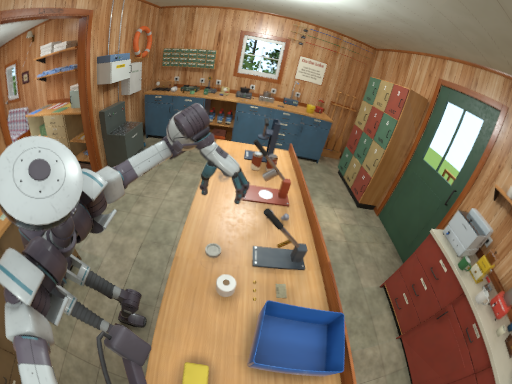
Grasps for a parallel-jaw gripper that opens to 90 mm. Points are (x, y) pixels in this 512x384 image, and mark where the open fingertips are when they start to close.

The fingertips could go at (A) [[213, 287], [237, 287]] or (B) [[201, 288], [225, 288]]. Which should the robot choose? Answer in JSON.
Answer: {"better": "A", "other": "finger_hits_object"}

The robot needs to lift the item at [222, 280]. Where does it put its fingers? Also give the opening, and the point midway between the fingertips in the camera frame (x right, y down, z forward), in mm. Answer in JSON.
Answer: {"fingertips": [[213, 285], [237, 288]], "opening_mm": 86, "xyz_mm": [-106, 331, 668]}

